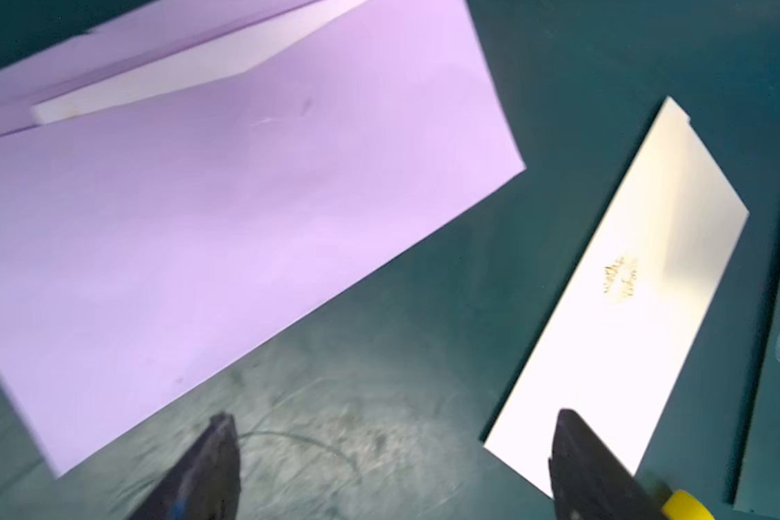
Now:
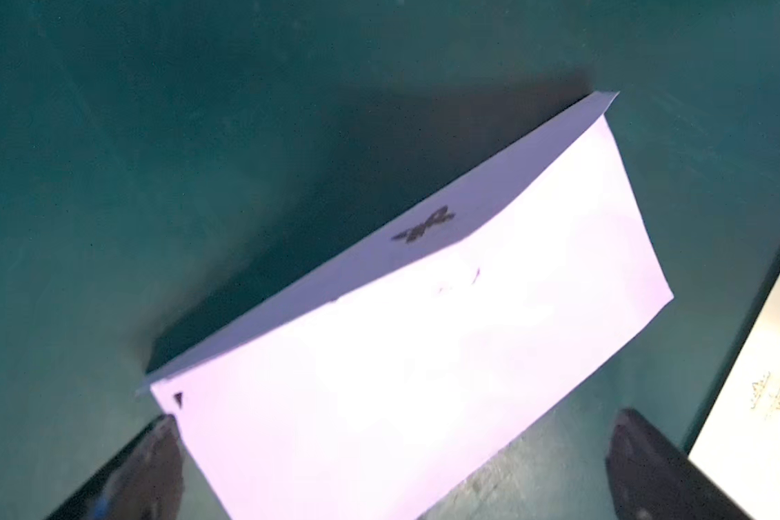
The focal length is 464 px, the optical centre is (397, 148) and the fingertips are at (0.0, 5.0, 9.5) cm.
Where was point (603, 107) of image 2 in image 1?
out of view
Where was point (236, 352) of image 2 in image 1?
out of view
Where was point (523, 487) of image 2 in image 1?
[363, 354]
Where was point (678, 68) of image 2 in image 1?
out of view
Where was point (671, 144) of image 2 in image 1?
[524, 16]
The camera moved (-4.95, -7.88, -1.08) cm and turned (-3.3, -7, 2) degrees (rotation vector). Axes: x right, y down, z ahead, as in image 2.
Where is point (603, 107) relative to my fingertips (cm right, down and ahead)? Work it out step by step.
Same point in image 1: out of view, so can't triangulate
Estimated depth ≈ 21.4 cm
Right of the camera = (x - centre x) · depth / focal length = (603 - 397) · 21.4 / 464 = 9.5 cm
Down from the camera = (y - centre y) · depth / focal length = (107 - 148) · 21.4 / 464 = -1.9 cm
From the fingertips = (right, down, depth) - fingertips = (9.5, -1.9, 21.4) - (0.0, 5.0, 9.5) = (9.5, -6.9, 11.9) cm
Between the fingers? no
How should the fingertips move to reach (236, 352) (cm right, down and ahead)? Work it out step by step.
Same point in image 1: out of view, so can't triangulate
Estimated depth ≈ 17.3 cm
Right of the camera ≈ -6.0 cm
Down from the camera ≈ 7.0 cm
From the fingertips = (right, down, depth) - fingertips = (-6.0, 7.0, 17.3) - (0.0, 5.0, 9.5) = (-6.0, 2.0, 7.8) cm
Between the fingers? no
